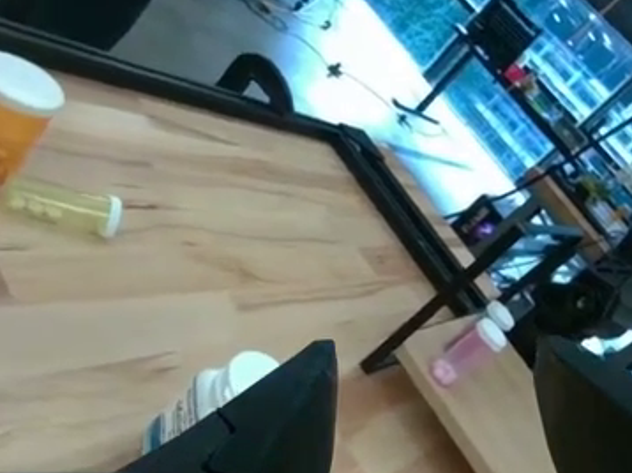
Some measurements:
If you scatter-plot the objects' pixel coordinates on matplotlib's default y-up axes without inverting them, which of the yellow vial located at (66, 207) or the orange vial located at (15, 94) is plotted higher?
The yellow vial
Swiping the orange vial located at (15, 94) toward the gripper: right or left, from the camera's view?
Right
Would a rule saying the gripper must be to the left of the orange vial located at (15, 94), in the camera's view, be satisfied?
No
